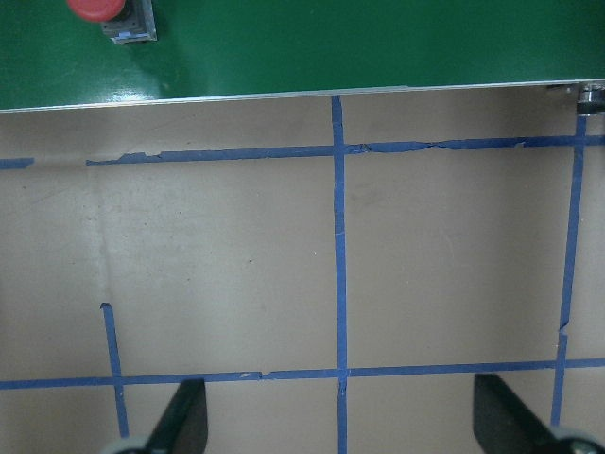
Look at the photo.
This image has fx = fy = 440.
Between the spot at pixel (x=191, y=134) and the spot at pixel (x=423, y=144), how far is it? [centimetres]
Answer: The distance is about 22.6 centimetres.
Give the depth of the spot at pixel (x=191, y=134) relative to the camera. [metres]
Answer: I'd say 0.425 metres.
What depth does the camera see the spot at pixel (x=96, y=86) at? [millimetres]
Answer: Its depth is about 350 millimetres.
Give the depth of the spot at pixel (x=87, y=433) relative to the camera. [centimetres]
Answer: Its depth is about 48.8 centimetres.
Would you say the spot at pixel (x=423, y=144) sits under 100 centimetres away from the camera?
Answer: yes
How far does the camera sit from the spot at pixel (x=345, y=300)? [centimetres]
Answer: 45.9 centimetres, roughly.
